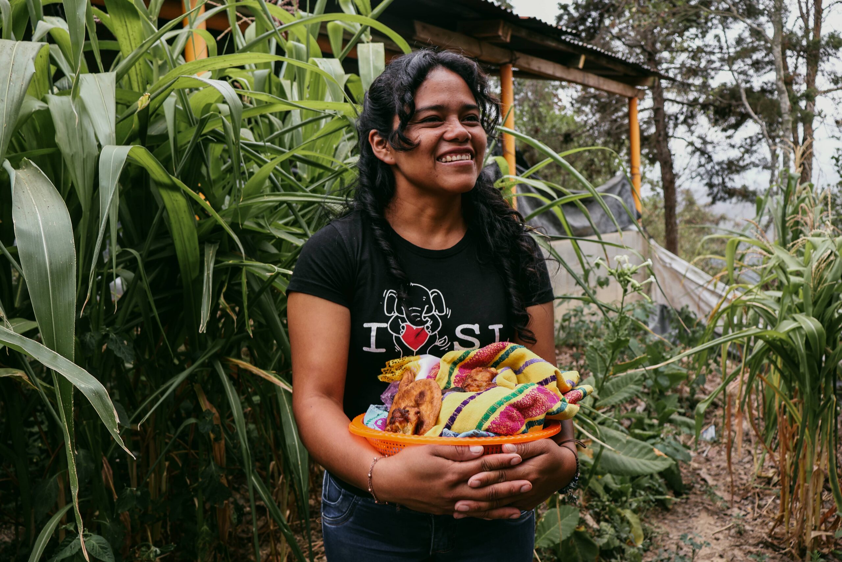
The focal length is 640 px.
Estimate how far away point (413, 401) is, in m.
0.924
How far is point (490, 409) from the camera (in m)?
0.949
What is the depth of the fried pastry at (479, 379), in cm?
96.2
